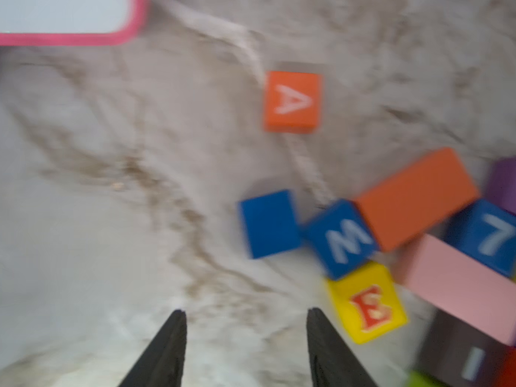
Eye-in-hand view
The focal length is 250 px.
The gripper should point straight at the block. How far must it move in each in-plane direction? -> 2.3 centimetres to the right; 6.2 centimetres up
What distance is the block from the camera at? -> 13.8 centimetres
